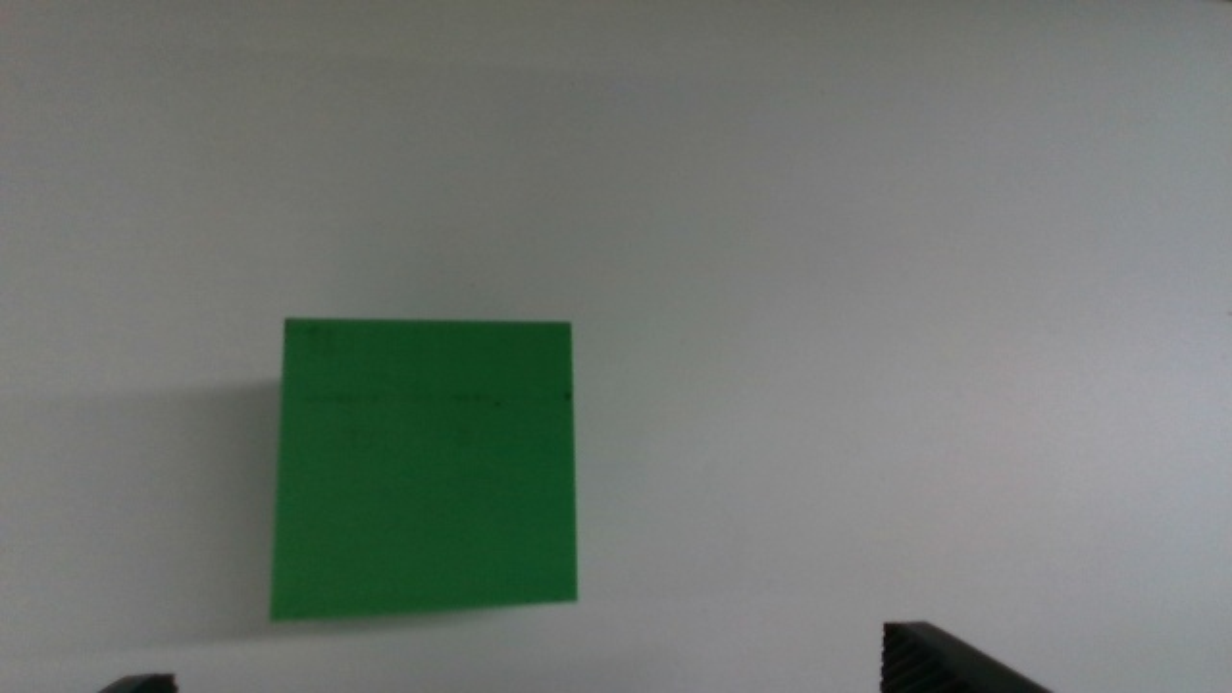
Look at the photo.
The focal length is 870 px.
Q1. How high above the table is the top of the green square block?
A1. 2.1 in.

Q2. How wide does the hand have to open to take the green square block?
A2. 2.0 in.

